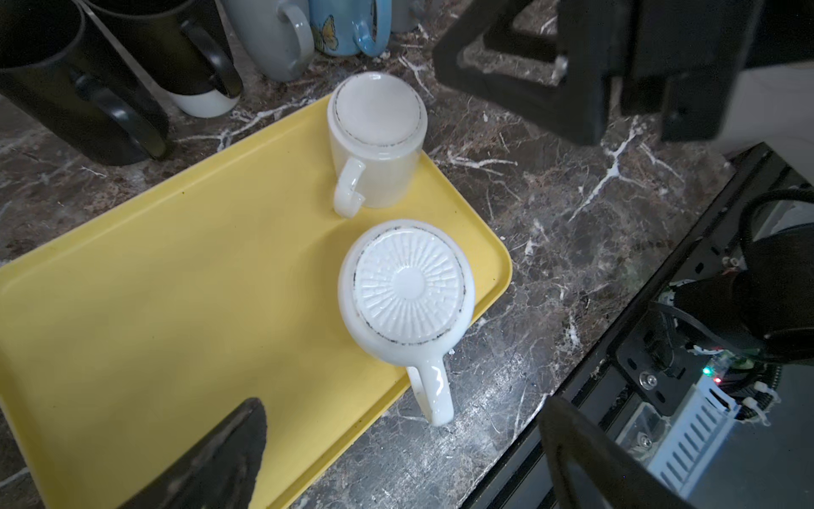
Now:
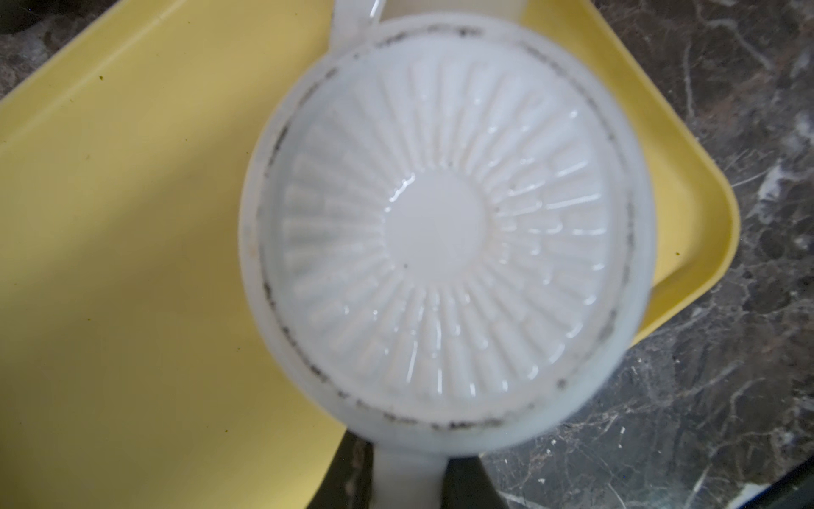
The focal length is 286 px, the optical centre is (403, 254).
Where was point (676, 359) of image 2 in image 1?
[502, 331]
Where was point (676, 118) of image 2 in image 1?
[484, 223]
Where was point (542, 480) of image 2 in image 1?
hidden
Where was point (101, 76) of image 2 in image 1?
[185, 195]
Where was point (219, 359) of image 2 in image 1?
[251, 356]
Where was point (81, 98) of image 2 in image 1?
[170, 206]
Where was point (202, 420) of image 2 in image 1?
[237, 398]
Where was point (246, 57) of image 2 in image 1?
[275, 188]
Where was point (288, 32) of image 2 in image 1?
[299, 177]
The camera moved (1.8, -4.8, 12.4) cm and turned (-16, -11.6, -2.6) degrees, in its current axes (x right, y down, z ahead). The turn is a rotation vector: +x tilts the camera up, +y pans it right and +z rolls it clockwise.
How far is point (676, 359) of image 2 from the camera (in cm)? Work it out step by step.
Same point in image 1: (502, 331)
Lens distortion: small
With the camera's turn undone = (502, 331) rotated by (16, 11.6, 2.6) degrees = (565, 258)
Shift in x = 565 − 676 = -111 px
Pixels from centre = 565 − 403 = 162 px
Depth = (focal length × move right − pixels from centre × move ahead) ÷ shift = (286 × 1.8 − 162 × 12.4) ÷ (-111) = (514.8 − 2008.8) ÷ (-111) = -1494 ÷ (-111) = 13.5 cm
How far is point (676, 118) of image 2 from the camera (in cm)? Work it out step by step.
Same point in image 1: (484, 223)
Lens distortion: small, but non-square pixels can throw off triangulation
Depth ≈ 12.7 cm
